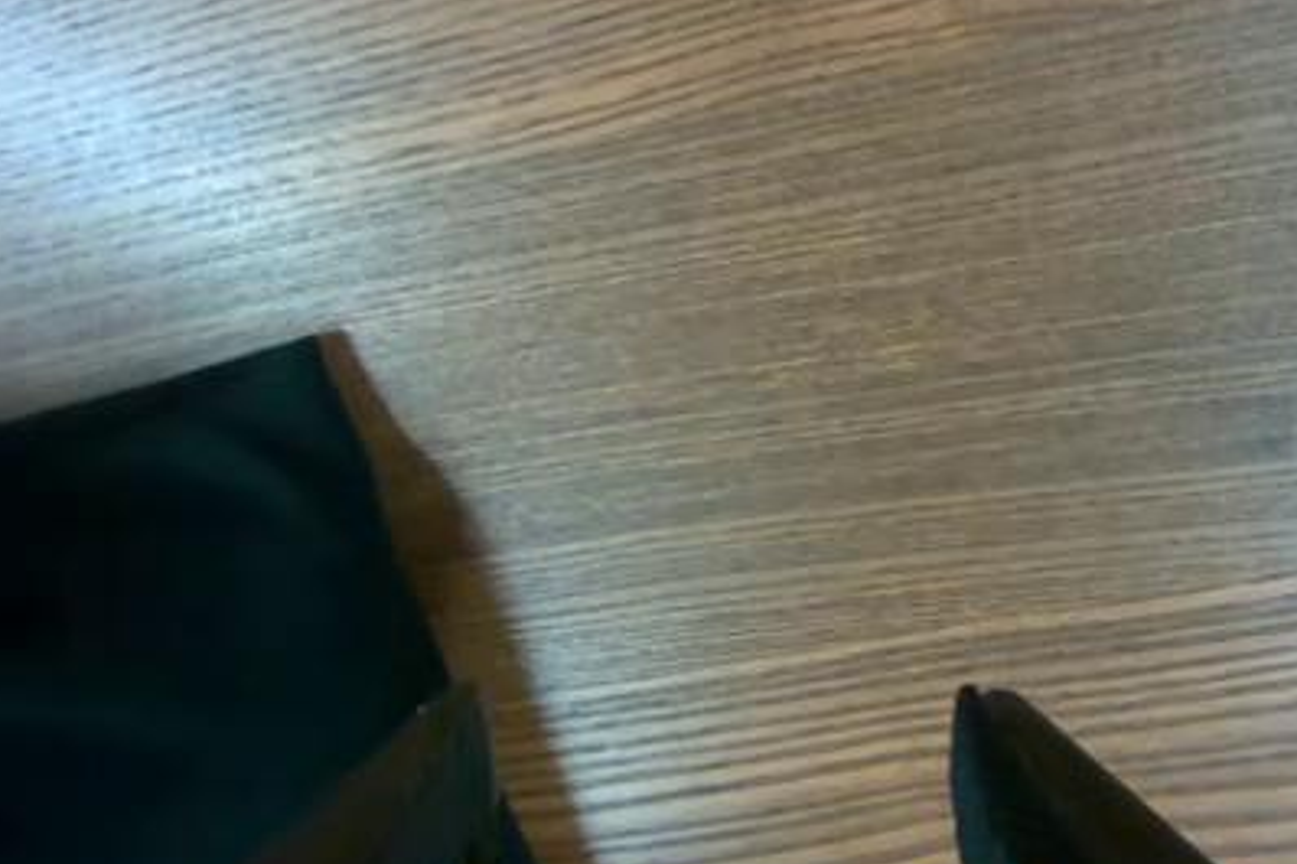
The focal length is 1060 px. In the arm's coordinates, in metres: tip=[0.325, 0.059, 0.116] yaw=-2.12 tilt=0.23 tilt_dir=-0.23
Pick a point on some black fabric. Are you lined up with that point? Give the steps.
Black fabric: pixel (73, 640)
Going straight down, the gripper lands at: (796, 389)
Error right in the image ≈ -0.170 m
Error up in the image ≈ -0.065 m
Image right, in the arm's axes = (cos(yaw), sin(yaw)) = (cos(-2.12), sin(-2.12)) = (-0.522, -0.853)
Image up, in the arm's axes = (-sin(yaw), cos(yaw)) = (0.853, -0.522)
Move = error right · image right + error up · image up = -0.170 · (-0.522, -0.853) + (-0.065) · (0.853, -0.522) = (0.033, 0.179) m
Goal = tip + move = (0.325, 0.059) + (0.033, 0.179) = (0.358, 0.238) m
Distance to move = √(0.033² + 0.179²) = 0.182 m
Lined up (within 0.02 m)? 0.182 ≥ 0.02, so no
